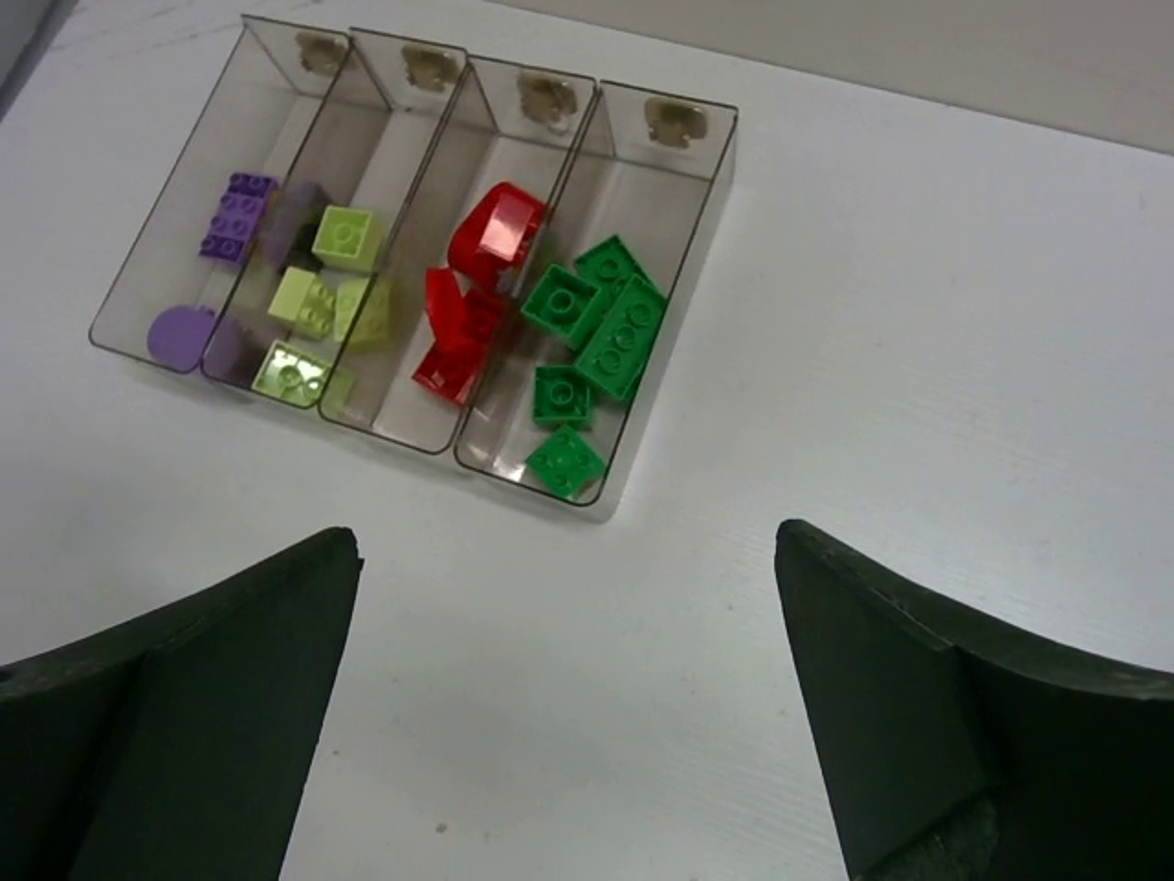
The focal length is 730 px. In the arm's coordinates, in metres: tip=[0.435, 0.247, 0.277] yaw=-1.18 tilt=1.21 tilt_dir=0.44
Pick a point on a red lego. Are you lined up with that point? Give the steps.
Red lego: at (490, 239)
Spot straight below the gripper: (647, 632)
Gap right in the picture ≈ -0.077 m
Gap up in the picture ≈ 0.210 m
Picture right, in the arm's axes = (cos(yaw), sin(yaw)) = (cos(-1.18), sin(-1.18)) = (0.381, -0.925)
Picture up, in the arm's axes = (-sin(yaw), cos(yaw)) = (0.925, 0.381)
Move = gap right · picture right + gap up · picture up = -0.077 · (0.381, -0.925) + 0.210 · (0.925, 0.381) = (0.165, 0.151) m
Target = tip + move = (0.435, 0.247) + (0.165, 0.151) = (0.600, 0.398) m
Distance to move = √(0.165² + 0.151²) = 0.224 m
Lined up (within 0.02 m)? 0.224 ≥ 0.02, so no
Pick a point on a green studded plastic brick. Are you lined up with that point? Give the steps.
Green studded plastic brick: at (564, 463)
Spot straight below the gripper: (647, 632)
Gap right in the picture ≈ -0.040 m
Gap up in the picture ≈ 0.087 m
Picture right, in the arm's axes = (cos(yaw), sin(yaw)) = (cos(-1.18), sin(-1.18)) = (0.381, -0.925)
Picture up, in the arm's axes = (-sin(yaw), cos(yaw)) = (0.925, 0.381)
Move = gap right · picture right + gap up · picture up = -0.040 · (0.381, -0.925) + 0.087 · (0.925, 0.381) = (0.065, 0.070) m
Target = tip + move = (0.435, 0.247) + (0.065, 0.070) = (0.500, 0.317) m
Distance to move = √(0.065² + 0.070²) = 0.096 m
Lined up (within 0.02 m)? 0.096 ≥ 0.02, so no
